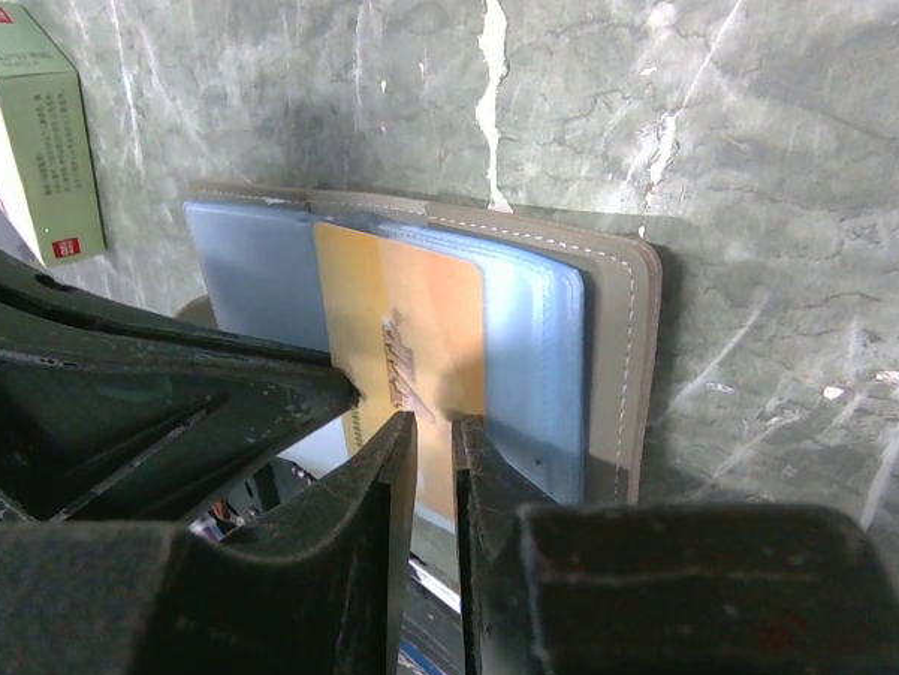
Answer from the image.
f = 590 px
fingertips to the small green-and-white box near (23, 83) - 0.240 m
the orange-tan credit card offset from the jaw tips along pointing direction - 0.020 m
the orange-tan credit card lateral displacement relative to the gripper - 0.011 m to the left
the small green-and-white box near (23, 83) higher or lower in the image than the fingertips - higher
